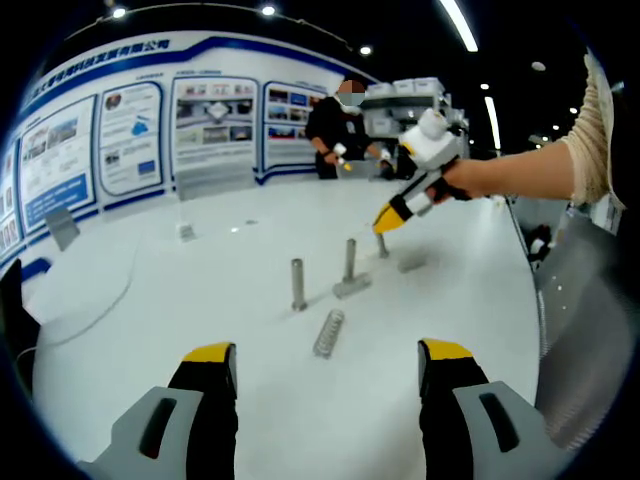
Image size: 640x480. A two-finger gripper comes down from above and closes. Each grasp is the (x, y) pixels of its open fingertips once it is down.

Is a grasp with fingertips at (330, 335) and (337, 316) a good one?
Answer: No

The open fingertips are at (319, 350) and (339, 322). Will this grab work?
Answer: No

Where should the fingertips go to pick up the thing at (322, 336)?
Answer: [[309, 328], [350, 340]]

